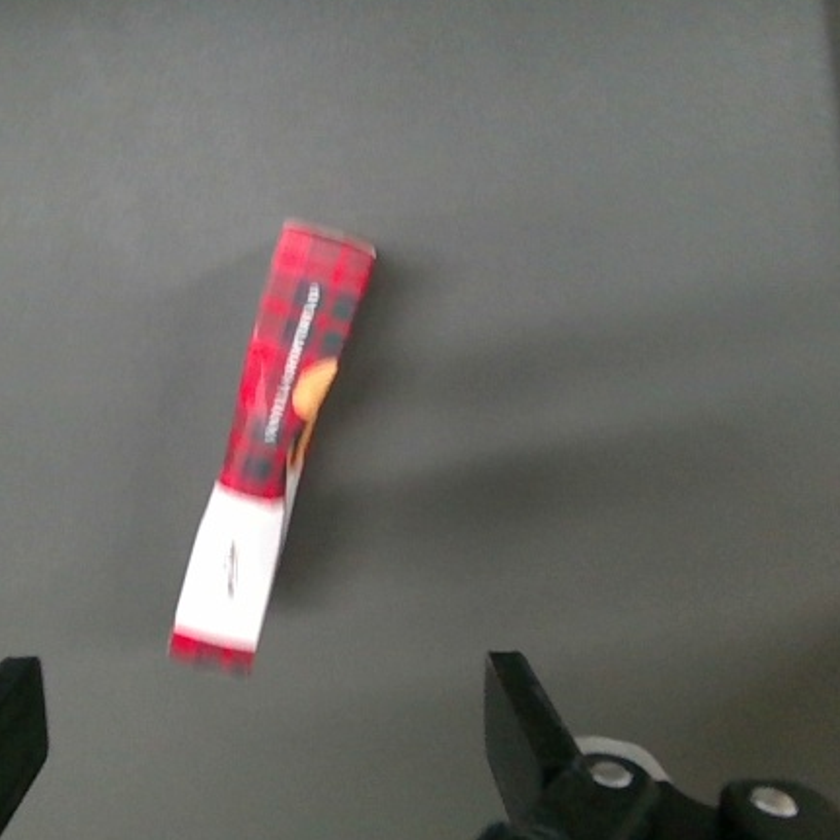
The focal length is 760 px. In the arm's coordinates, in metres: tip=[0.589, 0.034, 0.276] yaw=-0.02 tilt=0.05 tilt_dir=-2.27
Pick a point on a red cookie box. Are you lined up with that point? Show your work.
Red cookie box: at (281, 437)
Going straight down, the gripper lands at: (299, 446)
Gap right in the picture ≈ -0.008 m
Gap up in the picture ≈ 0.006 m
Picture right, in the arm's axes = (cos(yaw), sin(yaw)) = (cos(-0.02), sin(-0.02)) = (1.000, -0.020)
Picture up, in the arm's axes = (-sin(yaw), cos(yaw)) = (0.020, 1.000)
Move = gap right × picture right + gap up × picture up = -0.008 × (1.000, -0.020) + 0.006 × (0.020, 1.000) = (-0.008, 0.006) m
New position = tip + move = (0.589, 0.034) + (-0.008, 0.006) = (0.581, 0.040) m
Length of the move = √((-0.008)² + 0.006²) = 0.010 m
Lined up (within 0.02 m)? 0.010 < 0.02, so yes
